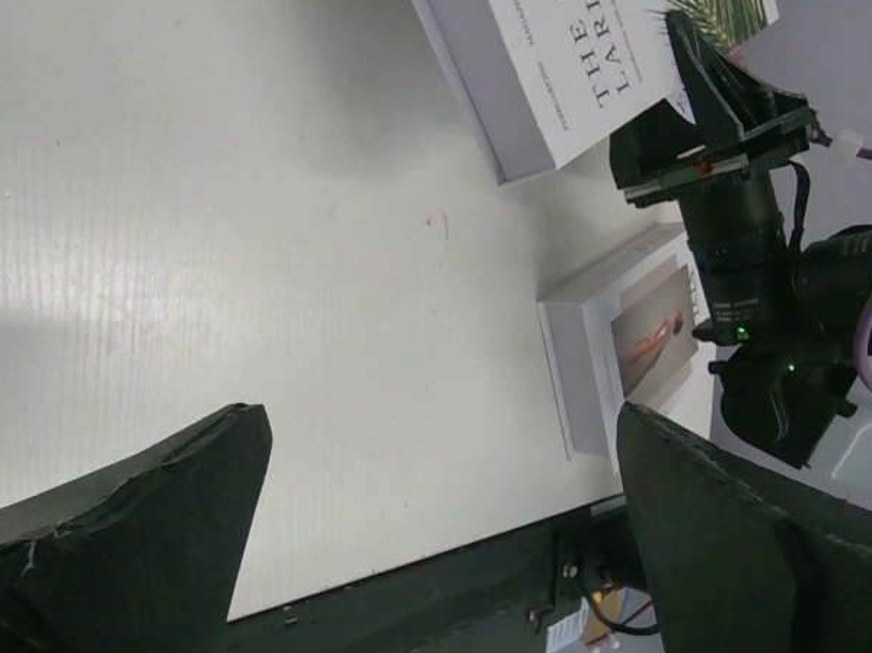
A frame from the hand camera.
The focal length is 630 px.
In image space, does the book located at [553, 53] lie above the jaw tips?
Yes.
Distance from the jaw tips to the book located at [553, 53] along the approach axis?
8.0 in.
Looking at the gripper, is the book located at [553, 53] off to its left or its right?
Pretty sure it's right.
